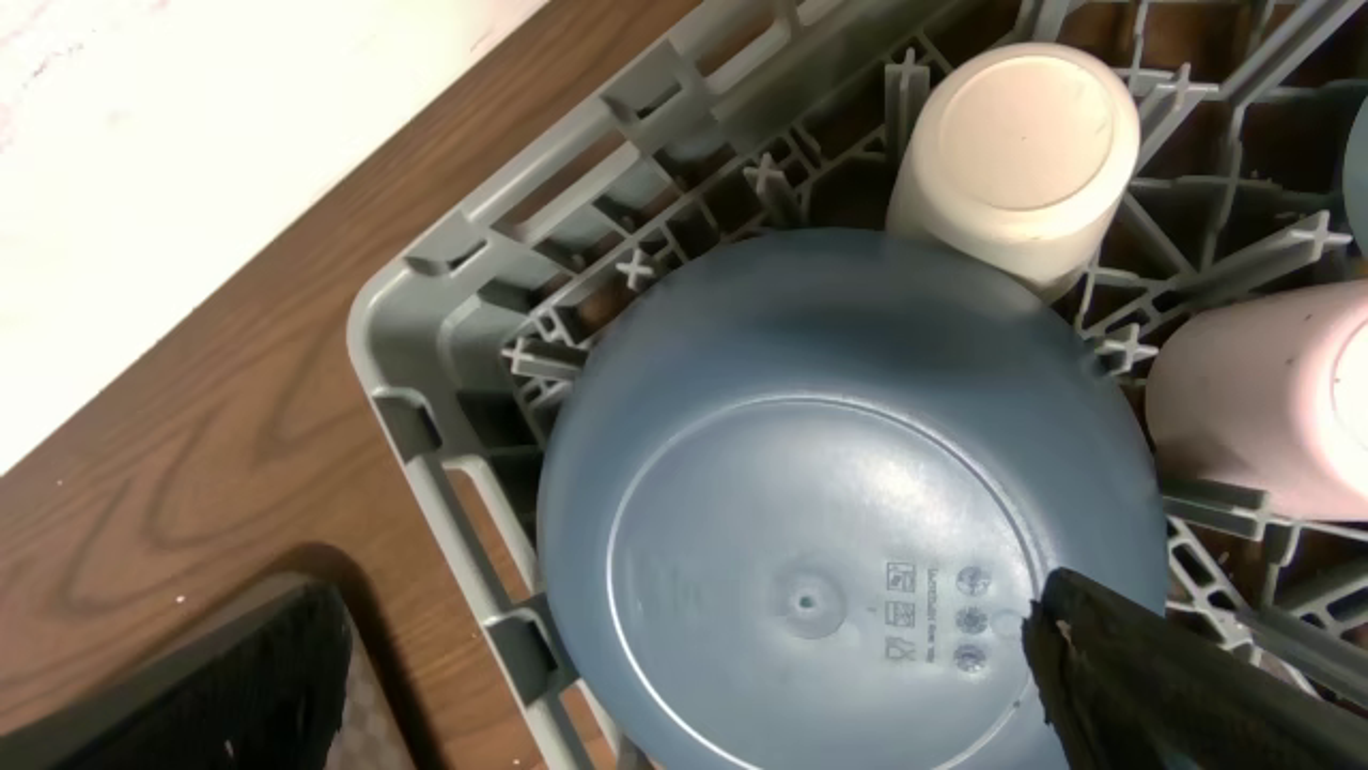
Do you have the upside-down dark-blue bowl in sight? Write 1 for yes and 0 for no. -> 1
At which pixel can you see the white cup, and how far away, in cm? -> (1016, 150), 18.3 cm
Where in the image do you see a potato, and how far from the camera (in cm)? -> I can't tell, because I don't see any potato.
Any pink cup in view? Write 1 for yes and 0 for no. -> 1
